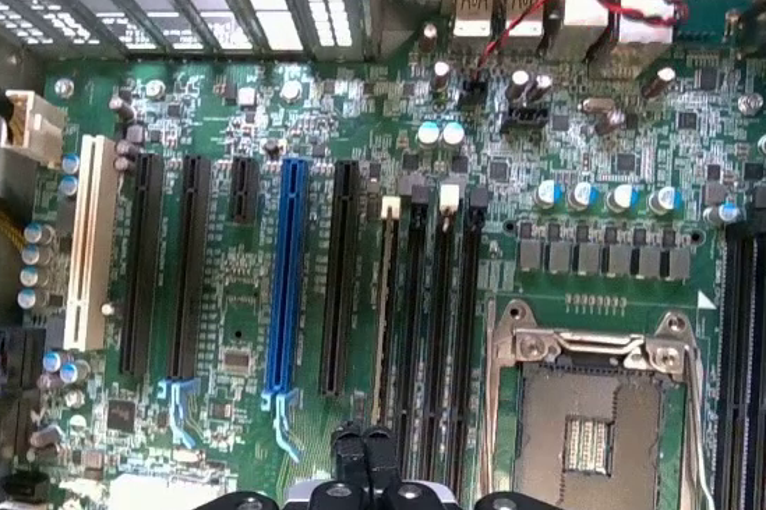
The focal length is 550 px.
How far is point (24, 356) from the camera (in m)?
0.218
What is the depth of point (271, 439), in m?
0.217
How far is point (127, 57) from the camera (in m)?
0.232
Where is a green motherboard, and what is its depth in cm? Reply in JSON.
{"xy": [557, 378], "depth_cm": 20.2}
